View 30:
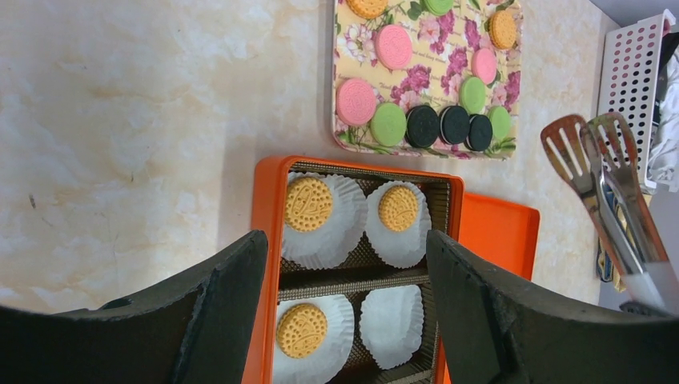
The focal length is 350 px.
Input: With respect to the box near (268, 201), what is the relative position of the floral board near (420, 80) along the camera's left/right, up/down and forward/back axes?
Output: right 0.143 m, then up 0.131 m, then forward 0.120 m
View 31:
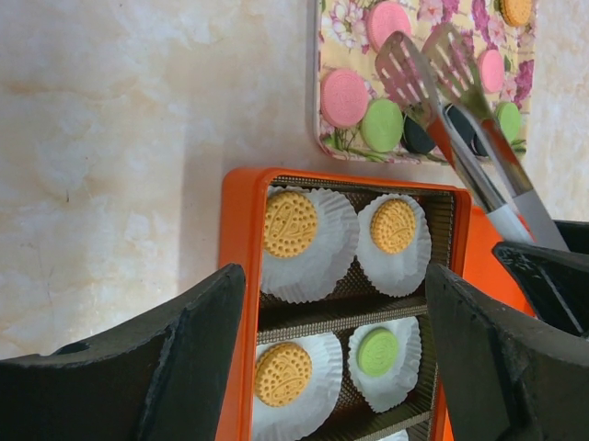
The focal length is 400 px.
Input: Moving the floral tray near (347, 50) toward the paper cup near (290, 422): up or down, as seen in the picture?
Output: down
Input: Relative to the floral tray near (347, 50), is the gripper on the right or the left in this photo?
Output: left
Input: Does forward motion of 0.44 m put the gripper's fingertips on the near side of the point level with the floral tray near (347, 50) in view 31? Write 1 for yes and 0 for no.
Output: 0
